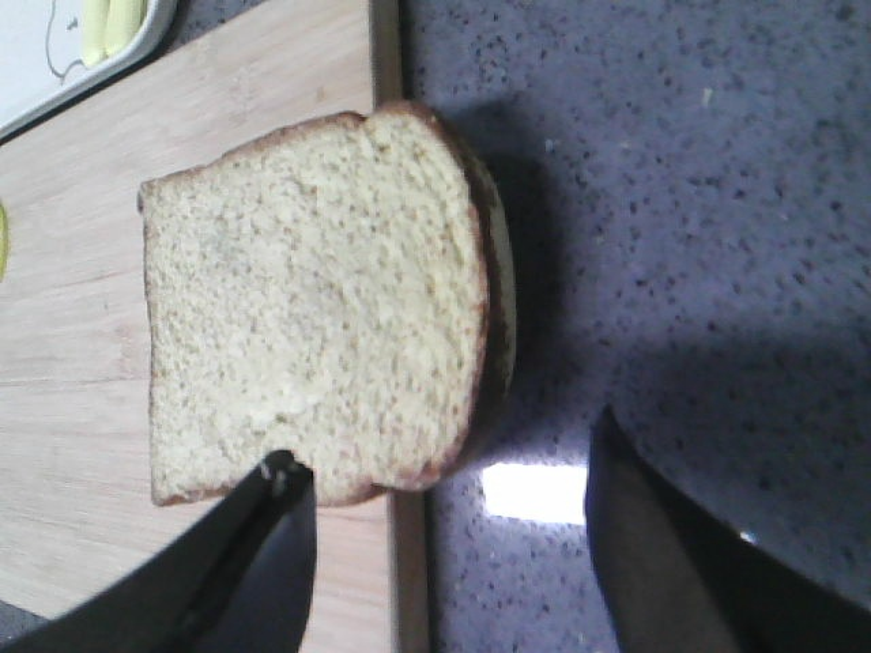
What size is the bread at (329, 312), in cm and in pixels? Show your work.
Actual size ≈ 11.3 cm
Edges: (320, 118), (338, 503)
Size in the image = √((338 − 320)² + (503 − 118)²) = 385 px
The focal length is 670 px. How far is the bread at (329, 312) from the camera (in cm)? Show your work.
Depth = focal length × actual size ÷ size in the image = 670 × 11.3 ÷ 385 = 19.7 cm
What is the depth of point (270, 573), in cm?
9.2
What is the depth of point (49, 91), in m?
0.362
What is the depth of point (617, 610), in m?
0.099
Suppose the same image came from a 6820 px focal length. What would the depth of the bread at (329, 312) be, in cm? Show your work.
Depth = focal length × actual size ÷ size in the image = 6820 × 11.3 ÷ 385 = 200.2 cm
